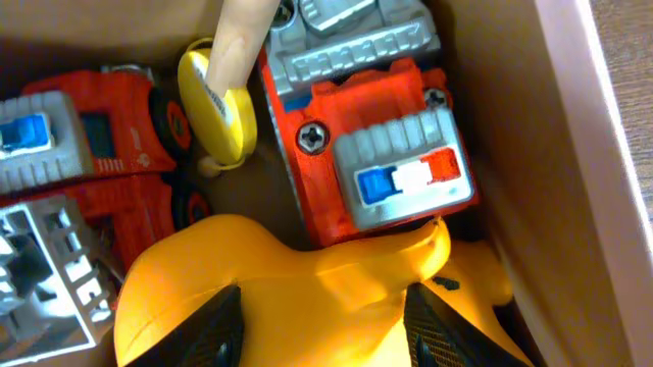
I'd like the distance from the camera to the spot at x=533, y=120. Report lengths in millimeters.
82 millimeters
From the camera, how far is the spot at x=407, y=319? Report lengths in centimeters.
9.4 centimeters
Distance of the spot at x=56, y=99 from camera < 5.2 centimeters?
No
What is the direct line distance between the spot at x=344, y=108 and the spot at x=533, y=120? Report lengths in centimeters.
4.9 centimeters
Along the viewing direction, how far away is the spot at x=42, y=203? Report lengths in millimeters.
93 millimeters
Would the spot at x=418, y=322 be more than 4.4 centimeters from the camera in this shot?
Yes
